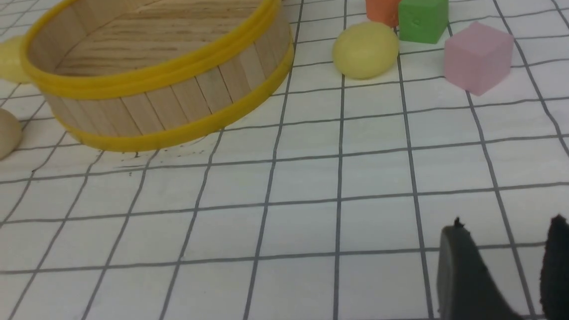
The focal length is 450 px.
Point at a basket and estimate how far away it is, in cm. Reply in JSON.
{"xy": [164, 101], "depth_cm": 32.7}
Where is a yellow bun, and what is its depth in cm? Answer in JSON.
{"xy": [366, 50], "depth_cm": 36.2}
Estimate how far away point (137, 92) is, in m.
0.318
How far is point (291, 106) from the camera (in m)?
0.372
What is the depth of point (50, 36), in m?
0.410
